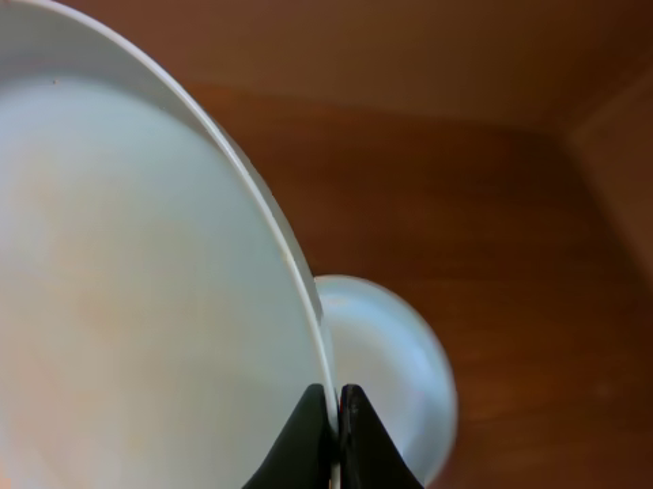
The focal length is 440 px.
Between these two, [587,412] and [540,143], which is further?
[540,143]

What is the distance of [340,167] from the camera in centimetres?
50.4

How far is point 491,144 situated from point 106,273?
0.626 m

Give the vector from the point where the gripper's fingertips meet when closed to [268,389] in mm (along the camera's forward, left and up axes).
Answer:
(8, 15, 1)

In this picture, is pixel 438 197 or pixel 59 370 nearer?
pixel 59 370

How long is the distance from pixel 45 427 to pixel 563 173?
728 mm

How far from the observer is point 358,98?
54.1cm

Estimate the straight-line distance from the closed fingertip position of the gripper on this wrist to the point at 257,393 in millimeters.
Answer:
20

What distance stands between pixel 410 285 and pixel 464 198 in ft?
0.560

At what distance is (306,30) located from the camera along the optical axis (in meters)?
0.440

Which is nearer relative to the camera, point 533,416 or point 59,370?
point 59,370

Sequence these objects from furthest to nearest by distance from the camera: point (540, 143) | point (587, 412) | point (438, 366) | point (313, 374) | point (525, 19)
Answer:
point (540, 143)
point (525, 19)
point (587, 412)
point (438, 366)
point (313, 374)

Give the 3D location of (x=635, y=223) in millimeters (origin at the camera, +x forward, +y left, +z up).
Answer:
(641, -459, 31)

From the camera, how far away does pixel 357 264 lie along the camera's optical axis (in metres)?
0.441

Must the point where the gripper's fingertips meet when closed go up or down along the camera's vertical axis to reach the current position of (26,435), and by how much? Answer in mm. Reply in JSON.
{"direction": "down", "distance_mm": 24}

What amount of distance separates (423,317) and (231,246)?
36.3 cm

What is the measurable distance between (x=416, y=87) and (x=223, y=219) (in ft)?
1.670

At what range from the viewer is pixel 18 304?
133 millimetres

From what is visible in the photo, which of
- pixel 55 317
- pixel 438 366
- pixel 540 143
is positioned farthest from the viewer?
pixel 540 143

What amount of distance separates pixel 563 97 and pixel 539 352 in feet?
1.308

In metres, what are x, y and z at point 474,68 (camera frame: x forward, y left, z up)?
(0.548, -0.185, 0.221)

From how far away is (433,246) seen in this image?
494mm

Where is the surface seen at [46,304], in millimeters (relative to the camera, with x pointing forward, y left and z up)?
(129, 81, -18)

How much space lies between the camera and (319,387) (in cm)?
8.7

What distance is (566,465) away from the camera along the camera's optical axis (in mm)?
405

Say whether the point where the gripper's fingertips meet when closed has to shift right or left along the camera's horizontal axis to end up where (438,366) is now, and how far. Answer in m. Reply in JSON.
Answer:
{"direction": "right", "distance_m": 0.098}

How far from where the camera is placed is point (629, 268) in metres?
0.607
